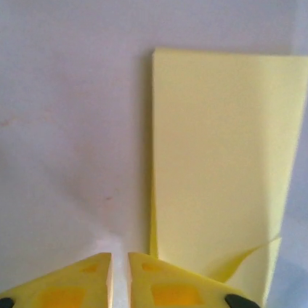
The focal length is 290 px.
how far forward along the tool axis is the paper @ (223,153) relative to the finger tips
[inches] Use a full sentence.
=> The axial distance from the jaws to the paper @ (223,153) is 1.8 in.
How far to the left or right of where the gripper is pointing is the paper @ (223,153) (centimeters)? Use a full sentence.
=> Lining my fingers up with the paper @ (223,153) takes a sideways move of 4.6 cm to the right.
